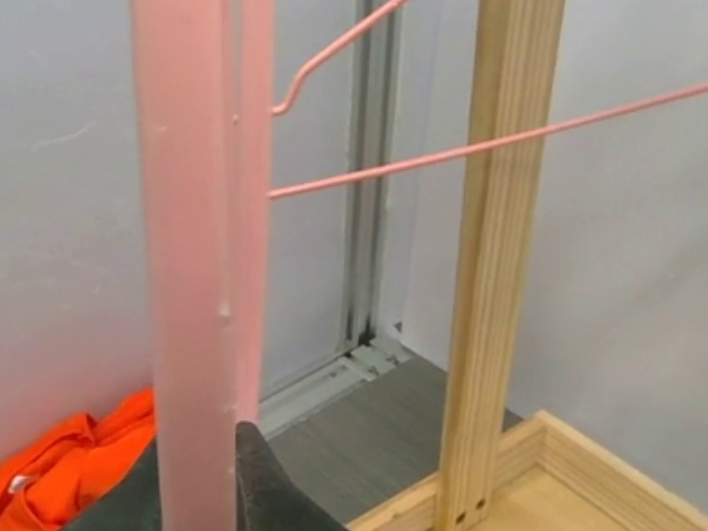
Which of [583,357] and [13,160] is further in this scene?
[583,357]

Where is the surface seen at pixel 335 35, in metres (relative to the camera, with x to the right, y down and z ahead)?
(-0.019, -0.197, 0.704)

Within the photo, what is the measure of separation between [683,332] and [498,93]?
31.4cm

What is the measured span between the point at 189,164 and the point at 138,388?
677 mm

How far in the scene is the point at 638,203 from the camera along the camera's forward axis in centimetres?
63.3

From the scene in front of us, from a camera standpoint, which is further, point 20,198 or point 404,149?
point 404,149

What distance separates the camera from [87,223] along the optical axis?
1.965ft

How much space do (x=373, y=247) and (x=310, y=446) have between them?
0.23 m

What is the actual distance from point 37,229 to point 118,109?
0.11 m

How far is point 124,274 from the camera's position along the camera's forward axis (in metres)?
0.64

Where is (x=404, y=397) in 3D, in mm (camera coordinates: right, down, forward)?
(48, 131, 784)

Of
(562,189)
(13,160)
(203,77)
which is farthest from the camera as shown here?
(562,189)

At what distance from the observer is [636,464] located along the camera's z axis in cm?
70.7

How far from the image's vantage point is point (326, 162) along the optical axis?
2.516 feet

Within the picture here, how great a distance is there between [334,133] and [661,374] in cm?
34.9

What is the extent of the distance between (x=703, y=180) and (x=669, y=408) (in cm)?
18.9

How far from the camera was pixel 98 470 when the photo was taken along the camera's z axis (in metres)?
0.56

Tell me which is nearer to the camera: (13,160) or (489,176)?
(489,176)

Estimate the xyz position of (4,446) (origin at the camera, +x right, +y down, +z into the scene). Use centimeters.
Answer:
(-29.8, 15.4, 62.2)

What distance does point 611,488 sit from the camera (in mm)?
655

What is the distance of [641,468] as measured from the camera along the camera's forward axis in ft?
2.31

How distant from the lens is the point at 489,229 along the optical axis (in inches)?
18.60

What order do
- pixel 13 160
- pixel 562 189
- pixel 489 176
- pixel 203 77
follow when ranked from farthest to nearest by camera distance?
pixel 562 189, pixel 13 160, pixel 489 176, pixel 203 77
